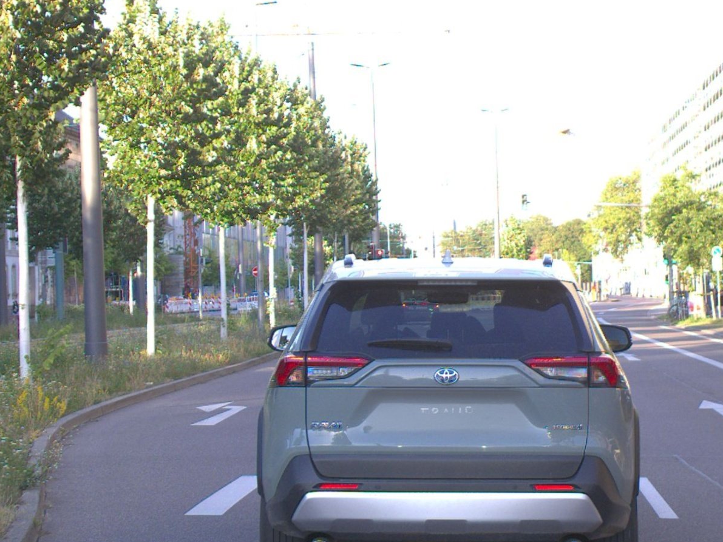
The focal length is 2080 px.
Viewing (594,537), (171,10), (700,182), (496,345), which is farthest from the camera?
(700,182)

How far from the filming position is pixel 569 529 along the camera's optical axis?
880cm

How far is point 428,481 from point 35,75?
1913 centimetres

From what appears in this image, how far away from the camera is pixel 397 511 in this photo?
8843mm

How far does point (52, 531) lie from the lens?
1247cm

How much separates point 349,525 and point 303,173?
39227 millimetres

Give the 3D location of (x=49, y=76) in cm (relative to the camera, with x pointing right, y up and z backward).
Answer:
(-418, 259, -2786)

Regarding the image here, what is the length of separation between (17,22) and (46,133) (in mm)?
1742

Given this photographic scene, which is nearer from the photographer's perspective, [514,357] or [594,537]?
[594,537]

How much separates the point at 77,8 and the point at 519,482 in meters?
19.0

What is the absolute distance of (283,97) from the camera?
1859 inches

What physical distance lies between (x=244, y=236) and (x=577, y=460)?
38665 mm

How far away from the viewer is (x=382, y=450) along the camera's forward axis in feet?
29.2

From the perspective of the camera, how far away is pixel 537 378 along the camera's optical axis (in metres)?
8.91

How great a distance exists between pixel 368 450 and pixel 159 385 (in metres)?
21.7

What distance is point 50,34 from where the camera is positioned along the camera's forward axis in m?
27.3

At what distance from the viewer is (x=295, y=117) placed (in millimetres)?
47046

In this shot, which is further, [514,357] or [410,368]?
[514,357]

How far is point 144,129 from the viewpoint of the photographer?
121 feet

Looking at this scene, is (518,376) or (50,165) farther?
(50,165)

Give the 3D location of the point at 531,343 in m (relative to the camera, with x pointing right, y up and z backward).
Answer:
(0.78, -0.33, -9.61)

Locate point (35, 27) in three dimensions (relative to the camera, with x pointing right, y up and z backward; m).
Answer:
(-4.22, 3.13, -26.94)

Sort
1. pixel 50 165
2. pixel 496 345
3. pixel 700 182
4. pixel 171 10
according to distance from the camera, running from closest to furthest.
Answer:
1. pixel 496 345
2. pixel 50 165
3. pixel 171 10
4. pixel 700 182
